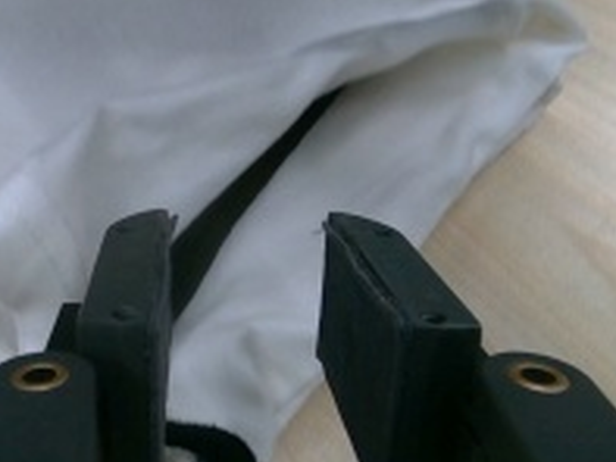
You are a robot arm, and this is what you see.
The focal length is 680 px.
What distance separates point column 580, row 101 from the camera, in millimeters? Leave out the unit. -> 218
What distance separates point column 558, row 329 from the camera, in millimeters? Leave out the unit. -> 172
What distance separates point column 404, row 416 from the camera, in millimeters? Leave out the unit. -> 72
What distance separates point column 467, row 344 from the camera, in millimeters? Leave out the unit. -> 73
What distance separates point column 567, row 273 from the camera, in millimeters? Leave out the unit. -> 183
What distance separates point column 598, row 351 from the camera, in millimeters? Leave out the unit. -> 171
